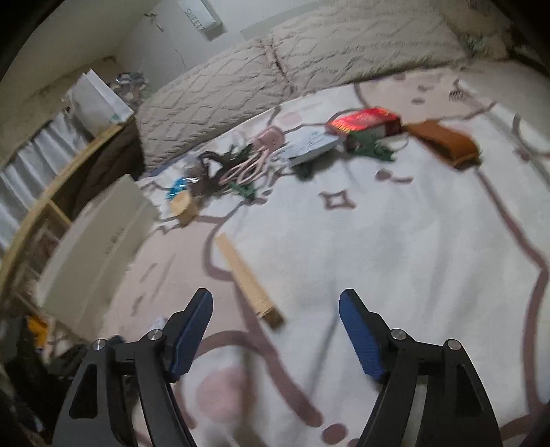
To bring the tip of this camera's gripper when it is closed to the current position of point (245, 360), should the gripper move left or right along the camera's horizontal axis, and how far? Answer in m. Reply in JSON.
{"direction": "left", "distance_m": 0.021}

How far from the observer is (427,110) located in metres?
0.21

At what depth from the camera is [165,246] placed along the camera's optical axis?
28.3 centimetres

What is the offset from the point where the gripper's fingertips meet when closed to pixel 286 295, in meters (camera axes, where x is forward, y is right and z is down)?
(0.009, 0.005, 0.003)

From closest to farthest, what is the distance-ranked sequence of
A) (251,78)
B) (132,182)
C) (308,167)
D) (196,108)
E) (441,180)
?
(441,180) → (308,167) → (132,182) → (251,78) → (196,108)

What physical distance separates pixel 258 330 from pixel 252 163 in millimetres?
222

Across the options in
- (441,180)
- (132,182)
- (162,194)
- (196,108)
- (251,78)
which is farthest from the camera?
(196,108)

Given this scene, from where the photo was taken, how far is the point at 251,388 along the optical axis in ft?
0.34

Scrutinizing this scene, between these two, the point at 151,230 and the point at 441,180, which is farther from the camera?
the point at 151,230

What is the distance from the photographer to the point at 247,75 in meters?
0.55

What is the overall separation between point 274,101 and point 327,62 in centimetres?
21.1

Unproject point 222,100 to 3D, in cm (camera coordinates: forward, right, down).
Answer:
(58.2, -17.9, -45.0)

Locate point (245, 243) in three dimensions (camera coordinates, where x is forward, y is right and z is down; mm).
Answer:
(193, -28, 7)

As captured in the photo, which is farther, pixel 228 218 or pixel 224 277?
pixel 228 218

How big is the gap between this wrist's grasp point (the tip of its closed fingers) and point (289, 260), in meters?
0.04

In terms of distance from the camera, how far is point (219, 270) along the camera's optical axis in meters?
0.19

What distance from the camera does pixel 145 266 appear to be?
0.28 meters

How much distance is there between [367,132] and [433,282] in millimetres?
181

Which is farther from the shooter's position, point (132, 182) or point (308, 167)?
point (132, 182)

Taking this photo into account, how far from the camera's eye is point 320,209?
6.95 inches

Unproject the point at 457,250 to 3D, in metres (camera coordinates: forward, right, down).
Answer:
(0.096, 0.113, 0.009)

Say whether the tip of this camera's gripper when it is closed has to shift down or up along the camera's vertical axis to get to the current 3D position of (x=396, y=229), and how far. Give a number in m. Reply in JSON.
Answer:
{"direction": "up", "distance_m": 0.041}

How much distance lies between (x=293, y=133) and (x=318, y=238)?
9.19 inches

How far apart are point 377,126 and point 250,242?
0.19 meters

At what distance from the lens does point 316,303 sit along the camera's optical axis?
4.91 inches

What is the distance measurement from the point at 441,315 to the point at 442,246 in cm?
4.6

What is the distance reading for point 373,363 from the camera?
6.5cm
